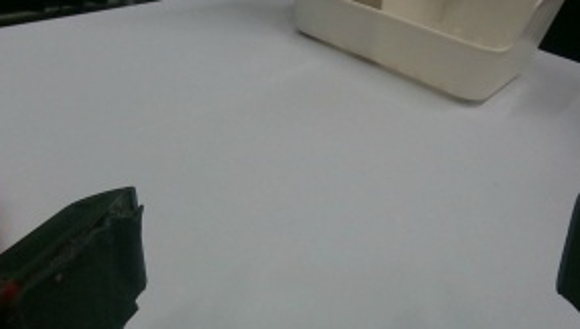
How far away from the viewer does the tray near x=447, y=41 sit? 356 mm
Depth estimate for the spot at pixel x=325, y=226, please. 242 mm
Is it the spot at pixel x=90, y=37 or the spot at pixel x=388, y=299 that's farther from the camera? the spot at pixel x=90, y=37
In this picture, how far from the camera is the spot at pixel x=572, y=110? 390 mm
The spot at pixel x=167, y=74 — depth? 369 mm
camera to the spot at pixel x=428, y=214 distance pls 258 mm
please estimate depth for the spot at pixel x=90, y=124 300 mm
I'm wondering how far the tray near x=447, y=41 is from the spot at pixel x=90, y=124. 275 mm
